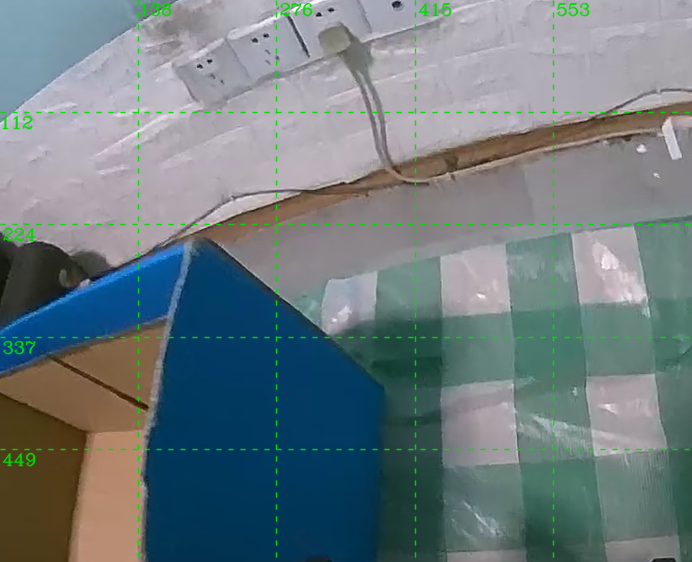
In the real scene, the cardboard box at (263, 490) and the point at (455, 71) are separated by 0.682 m, point to point.
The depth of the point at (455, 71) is 0.712 m.
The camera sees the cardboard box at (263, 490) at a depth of 0.140 m.
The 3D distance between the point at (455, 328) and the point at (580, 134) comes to 0.648 m.
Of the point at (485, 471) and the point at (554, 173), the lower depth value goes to the point at (485, 471).
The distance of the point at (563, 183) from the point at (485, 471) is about 0.637 m.
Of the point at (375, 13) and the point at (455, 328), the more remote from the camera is the point at (375, 13).
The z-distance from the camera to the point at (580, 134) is 0.761 m.
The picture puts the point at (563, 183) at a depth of 0.745 m.
